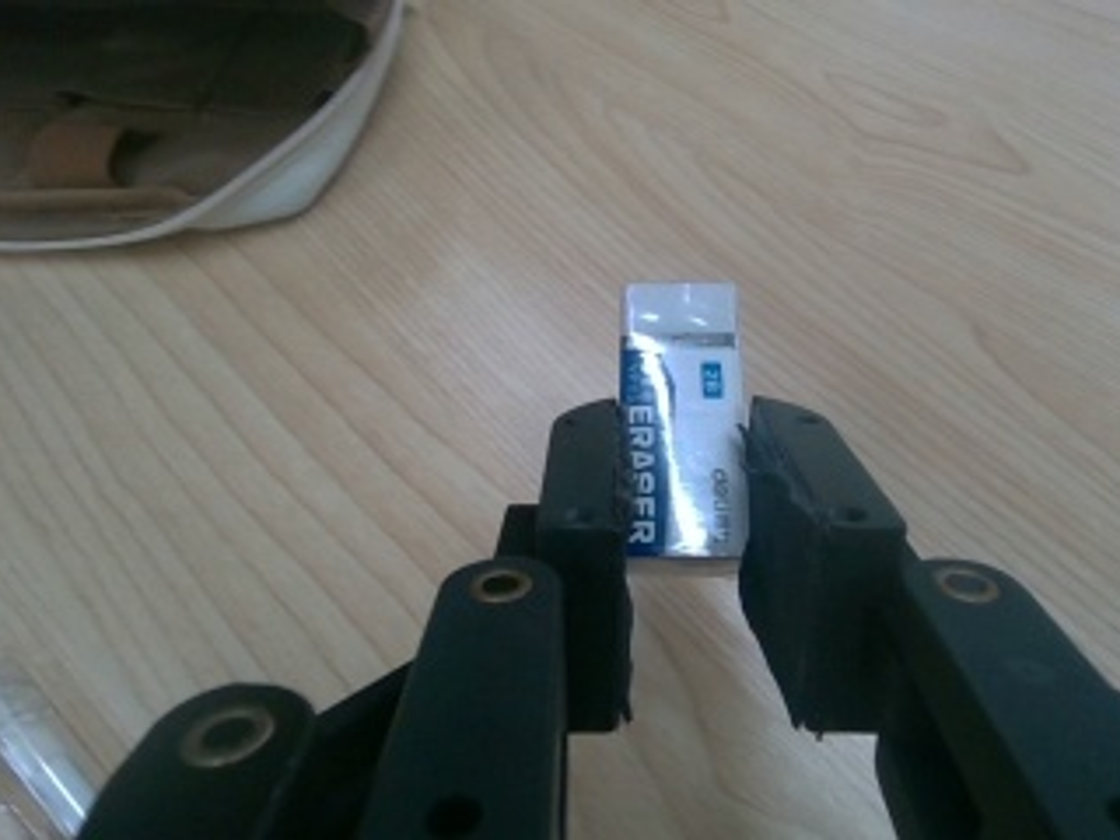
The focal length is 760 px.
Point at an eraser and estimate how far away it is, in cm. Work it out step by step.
Position in the image: (684, 421)
Edges: (624, 423), (743, 423)
Size in pixels = 743 − 624 = 119 px
Real size ≈ 1.5 cm
Depth = focal length × real size / size in pixels = 760 × 1.5 / 119 = 9.6 cm
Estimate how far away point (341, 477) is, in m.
0.167
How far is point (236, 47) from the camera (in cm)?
22.8
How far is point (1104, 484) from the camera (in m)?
0.151
